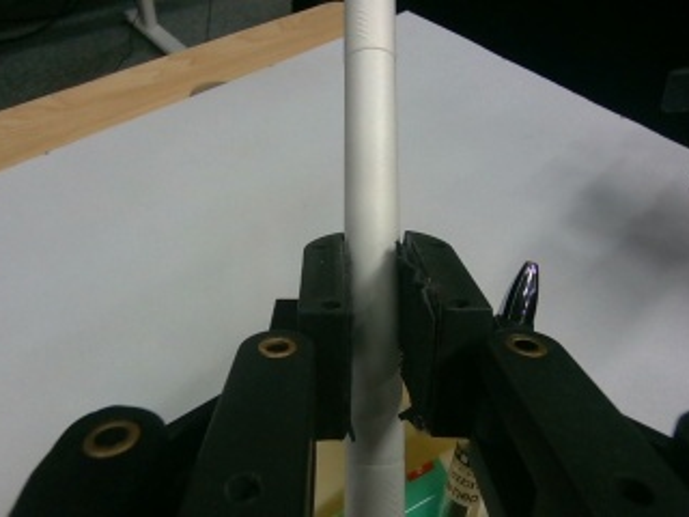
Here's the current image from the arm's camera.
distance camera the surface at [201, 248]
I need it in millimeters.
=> About 275 millimeters.
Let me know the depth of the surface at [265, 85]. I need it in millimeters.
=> About 394 millimeters.
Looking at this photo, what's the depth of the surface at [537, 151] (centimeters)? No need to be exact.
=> About 38 centimeters.
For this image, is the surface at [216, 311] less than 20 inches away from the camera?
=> Yes.
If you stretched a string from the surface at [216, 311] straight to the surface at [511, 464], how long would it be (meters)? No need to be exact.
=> About 0.20 meters.
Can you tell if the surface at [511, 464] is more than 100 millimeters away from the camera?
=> No.
